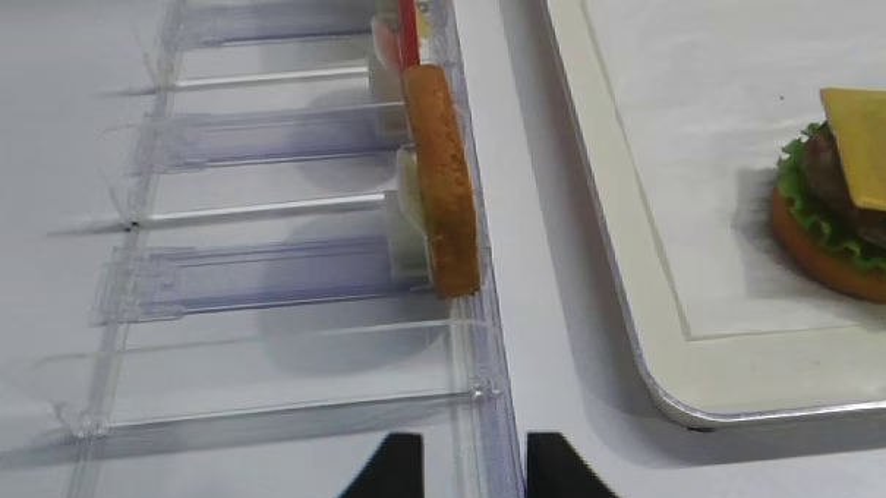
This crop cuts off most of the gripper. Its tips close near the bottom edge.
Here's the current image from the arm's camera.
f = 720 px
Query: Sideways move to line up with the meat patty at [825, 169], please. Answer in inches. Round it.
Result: 6 to the right
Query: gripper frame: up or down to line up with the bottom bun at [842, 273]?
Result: down
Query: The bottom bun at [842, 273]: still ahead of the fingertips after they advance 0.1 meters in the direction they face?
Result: Yes
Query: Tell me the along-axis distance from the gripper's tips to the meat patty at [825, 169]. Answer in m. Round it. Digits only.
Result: 0.22
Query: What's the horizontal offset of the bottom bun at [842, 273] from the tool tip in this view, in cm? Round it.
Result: 17 to the right
